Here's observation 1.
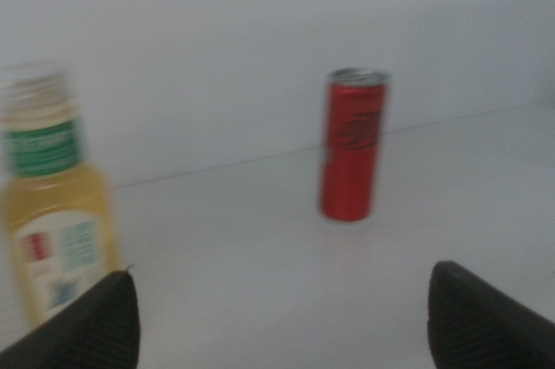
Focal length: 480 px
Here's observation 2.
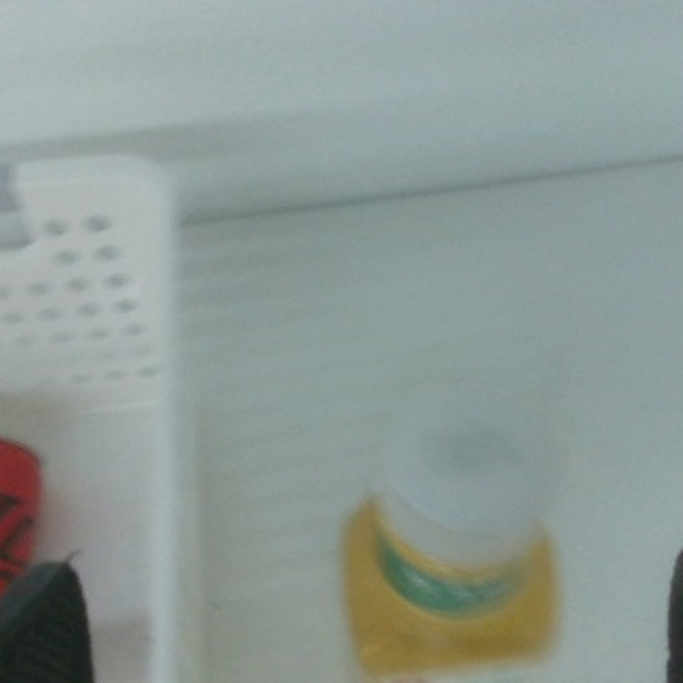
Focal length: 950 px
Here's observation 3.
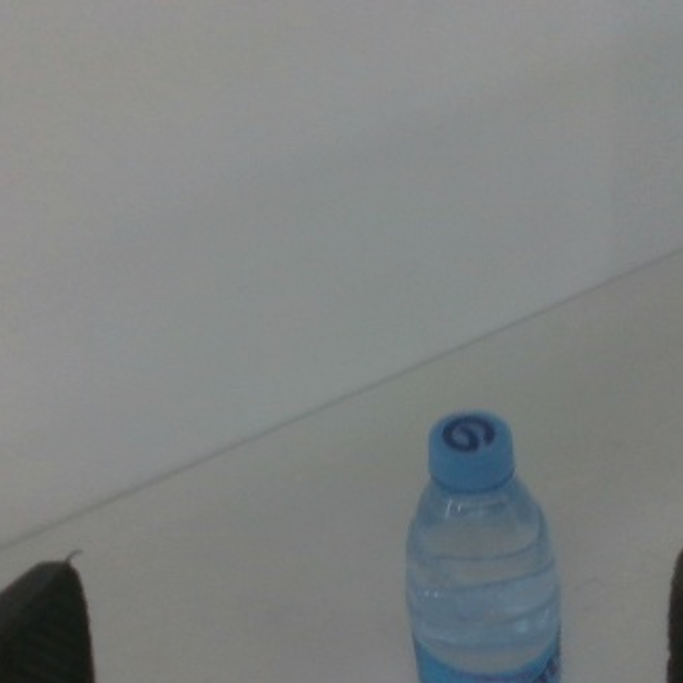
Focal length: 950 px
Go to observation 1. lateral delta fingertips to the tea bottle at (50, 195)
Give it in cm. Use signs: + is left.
12.8
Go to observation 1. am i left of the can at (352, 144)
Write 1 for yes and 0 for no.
1
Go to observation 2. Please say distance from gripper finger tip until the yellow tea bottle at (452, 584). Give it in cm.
11.0
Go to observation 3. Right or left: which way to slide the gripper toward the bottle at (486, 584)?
right
